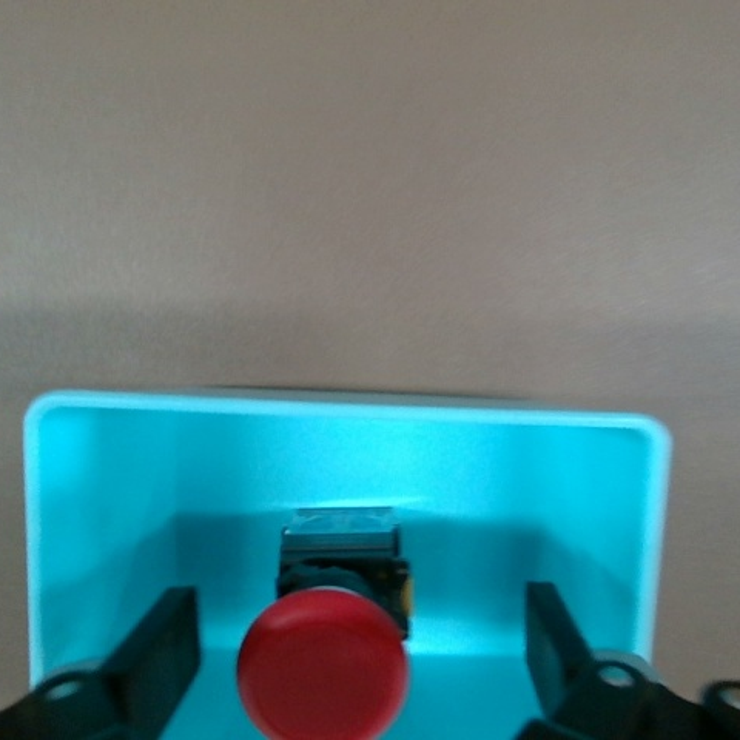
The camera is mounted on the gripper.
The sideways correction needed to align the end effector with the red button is 0.6 cm left.
